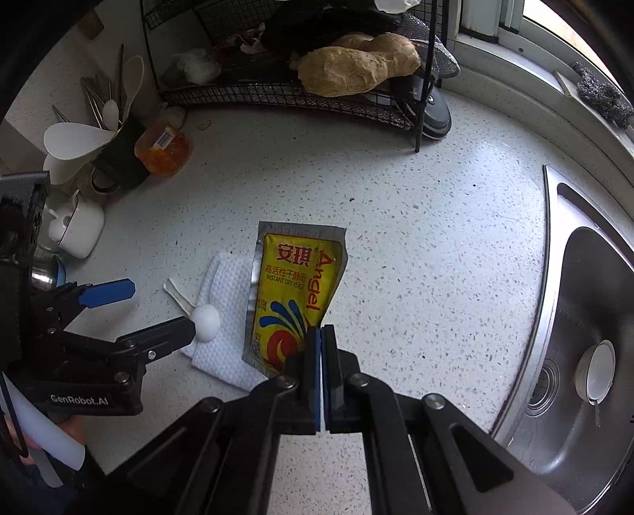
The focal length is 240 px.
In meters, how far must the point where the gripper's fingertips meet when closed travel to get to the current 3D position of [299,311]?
0.018

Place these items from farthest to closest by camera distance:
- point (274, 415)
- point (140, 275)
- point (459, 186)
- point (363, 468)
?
point (140, 275) → point (459, 186) → point (363, 468) → point (274, 415)

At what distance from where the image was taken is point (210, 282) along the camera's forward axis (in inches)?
7.29

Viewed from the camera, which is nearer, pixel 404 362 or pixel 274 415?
pixel 274 415

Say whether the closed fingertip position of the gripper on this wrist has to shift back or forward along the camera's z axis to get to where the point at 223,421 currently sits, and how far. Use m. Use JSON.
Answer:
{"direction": "back", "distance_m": 0.067}

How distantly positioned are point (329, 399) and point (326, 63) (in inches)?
7.48

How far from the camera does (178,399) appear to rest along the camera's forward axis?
6.32 inches

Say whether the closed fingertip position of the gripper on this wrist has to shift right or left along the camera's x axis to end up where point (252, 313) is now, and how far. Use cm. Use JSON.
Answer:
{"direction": "left", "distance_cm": 4.6}

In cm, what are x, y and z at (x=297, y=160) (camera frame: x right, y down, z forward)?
(-2.0, -9.9, 20.6)

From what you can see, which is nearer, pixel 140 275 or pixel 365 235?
pixel 365 235

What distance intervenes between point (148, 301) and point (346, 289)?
7.51 inches

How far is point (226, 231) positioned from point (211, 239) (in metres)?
0.016

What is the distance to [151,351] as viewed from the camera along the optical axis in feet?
0.334

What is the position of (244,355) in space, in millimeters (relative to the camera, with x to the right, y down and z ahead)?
(-53, 63, 159)

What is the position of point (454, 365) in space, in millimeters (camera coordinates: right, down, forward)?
(92, 66, 135)

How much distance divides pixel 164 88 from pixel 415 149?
360mm

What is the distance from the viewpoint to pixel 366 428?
0.200ft

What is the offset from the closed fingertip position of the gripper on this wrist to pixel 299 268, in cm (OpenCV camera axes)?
(-1.2, -3.6, 1.1)

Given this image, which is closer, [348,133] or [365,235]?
[365,235]

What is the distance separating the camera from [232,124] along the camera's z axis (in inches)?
9.62

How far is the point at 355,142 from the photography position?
0.202 metres

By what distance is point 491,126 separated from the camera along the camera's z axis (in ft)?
0.605

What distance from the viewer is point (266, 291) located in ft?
0.496

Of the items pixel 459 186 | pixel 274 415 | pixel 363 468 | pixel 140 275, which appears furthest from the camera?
pixel 140 275

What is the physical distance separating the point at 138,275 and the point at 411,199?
0.277 meters

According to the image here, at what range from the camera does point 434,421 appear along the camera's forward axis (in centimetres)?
5.6

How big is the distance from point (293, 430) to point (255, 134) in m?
0.265
